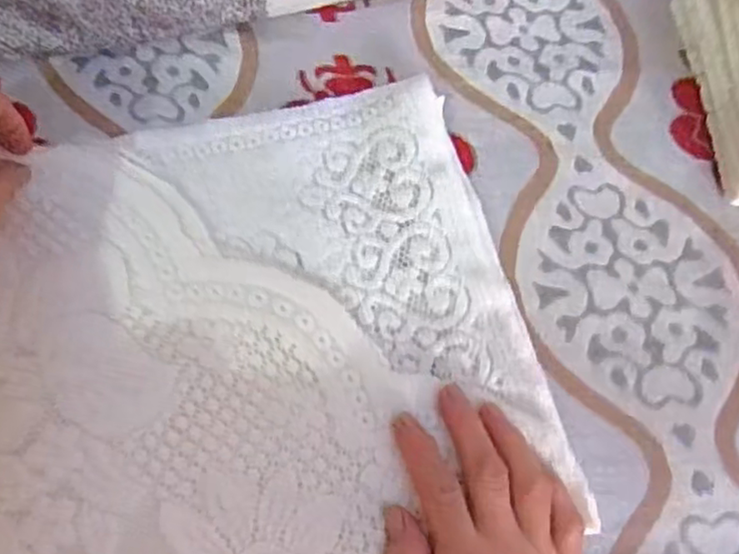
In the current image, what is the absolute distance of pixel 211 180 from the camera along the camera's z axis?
17.48 inches

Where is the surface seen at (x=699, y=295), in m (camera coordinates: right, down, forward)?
(0.211, 0.014, 0.473)

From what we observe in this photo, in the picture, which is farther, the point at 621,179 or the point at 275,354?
the point at 621,179

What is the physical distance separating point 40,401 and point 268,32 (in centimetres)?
31.8

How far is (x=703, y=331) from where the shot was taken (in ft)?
1.51

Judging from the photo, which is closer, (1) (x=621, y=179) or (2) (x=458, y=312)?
(2) (x=458, y=312)

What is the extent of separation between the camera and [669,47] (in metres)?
0.56

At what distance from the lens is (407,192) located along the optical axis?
45.9 centimetres

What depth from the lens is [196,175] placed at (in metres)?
0.44

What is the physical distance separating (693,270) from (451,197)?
0.17 metres

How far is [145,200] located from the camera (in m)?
0.43

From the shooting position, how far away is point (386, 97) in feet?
1.61

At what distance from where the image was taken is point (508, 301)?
1.445 ft

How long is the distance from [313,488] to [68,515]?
0.14 metres

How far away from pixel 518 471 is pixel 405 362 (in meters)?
0.09

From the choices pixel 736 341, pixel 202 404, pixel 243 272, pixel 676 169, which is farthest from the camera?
pixel 676 169

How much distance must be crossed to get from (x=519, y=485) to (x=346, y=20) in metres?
0.36

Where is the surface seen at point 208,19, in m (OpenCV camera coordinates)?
(-0.116, -0.183, 0.475)

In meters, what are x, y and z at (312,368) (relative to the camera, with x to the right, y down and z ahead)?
(-0.035, 0.055, 0.393)

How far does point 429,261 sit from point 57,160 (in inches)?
10.11

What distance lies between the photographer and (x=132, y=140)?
448 millimetres

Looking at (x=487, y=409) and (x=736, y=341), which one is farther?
(x=736, y=341)

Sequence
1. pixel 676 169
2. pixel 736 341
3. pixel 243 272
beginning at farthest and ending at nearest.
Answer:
pixel 676 169
pixel 736 341
pixel 243 272
